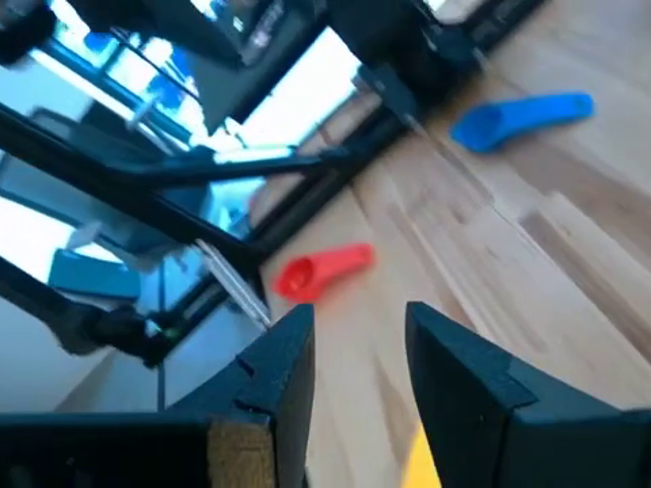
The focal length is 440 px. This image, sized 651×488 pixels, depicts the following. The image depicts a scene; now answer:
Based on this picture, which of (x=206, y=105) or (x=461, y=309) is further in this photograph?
(x=206, y=105)

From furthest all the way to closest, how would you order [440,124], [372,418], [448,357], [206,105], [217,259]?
[206,105]
[217,259]
[440,124]
[372,418]
[448,357]

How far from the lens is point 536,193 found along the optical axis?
1.368 ft

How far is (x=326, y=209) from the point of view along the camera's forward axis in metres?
0.632

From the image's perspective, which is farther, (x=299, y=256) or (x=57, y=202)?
(x=57, y=202)

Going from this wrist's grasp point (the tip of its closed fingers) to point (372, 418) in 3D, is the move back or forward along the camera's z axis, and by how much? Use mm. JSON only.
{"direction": "forward", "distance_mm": 322}

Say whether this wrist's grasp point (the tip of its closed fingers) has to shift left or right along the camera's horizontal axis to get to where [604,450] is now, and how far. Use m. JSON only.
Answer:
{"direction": "right", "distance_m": 0.017}

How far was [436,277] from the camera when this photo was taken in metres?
0.453

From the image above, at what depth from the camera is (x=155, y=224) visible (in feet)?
1.910

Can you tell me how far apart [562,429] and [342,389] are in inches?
17.43

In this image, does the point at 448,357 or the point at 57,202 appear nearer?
the point at 448,357

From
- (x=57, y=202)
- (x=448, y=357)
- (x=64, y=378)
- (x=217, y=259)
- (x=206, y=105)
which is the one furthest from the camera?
(x=64, y=378)

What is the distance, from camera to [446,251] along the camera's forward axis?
0.458m

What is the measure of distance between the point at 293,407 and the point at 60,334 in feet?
2.348

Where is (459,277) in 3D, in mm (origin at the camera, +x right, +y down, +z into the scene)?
(132, 33, 434)

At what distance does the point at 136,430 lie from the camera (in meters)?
0.034

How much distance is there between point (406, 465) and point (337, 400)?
105 millimetres

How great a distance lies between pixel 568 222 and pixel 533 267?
4.9 cm

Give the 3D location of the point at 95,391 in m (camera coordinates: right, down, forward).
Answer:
(-1.535, 0.983, 2.896)

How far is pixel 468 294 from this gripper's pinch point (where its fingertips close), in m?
0.336

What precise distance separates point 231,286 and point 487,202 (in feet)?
1.166

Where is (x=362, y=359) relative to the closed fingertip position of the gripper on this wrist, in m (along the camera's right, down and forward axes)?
(0.030, 0.105, 0.361)

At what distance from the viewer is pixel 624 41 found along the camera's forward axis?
0.424 m

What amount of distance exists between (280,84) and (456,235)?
601mm

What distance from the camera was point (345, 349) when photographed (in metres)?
0.493

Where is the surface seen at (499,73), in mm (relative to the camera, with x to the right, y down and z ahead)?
(206, -201, 519)

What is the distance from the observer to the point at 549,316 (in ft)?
1.179
